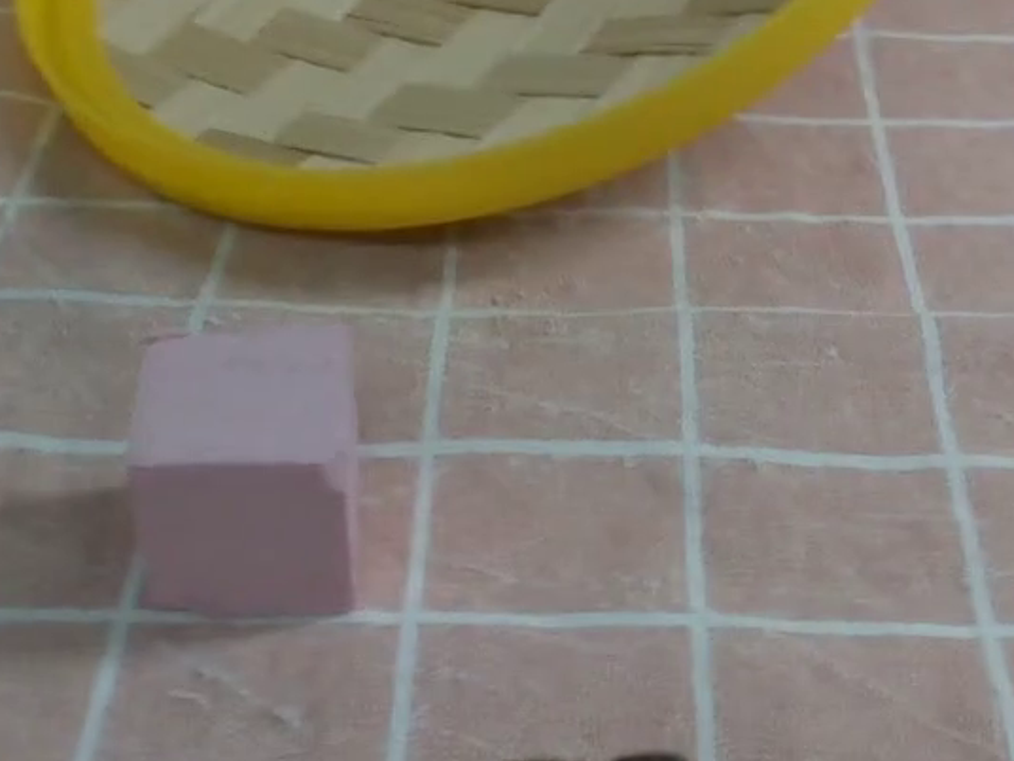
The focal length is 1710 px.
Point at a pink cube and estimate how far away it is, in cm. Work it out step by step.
Pixel: (246, 424)
Opposite edges: (243, 332), (243, 614)
Span in the image = 614 - 332 = 282 px
True span: about 4.7 cm
Distance = focal length * true span / span in the image = 1710 * 4.7 / 282 = 28.5 cm
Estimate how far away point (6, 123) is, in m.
0.405
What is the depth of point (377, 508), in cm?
31.0
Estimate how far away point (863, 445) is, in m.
0.322
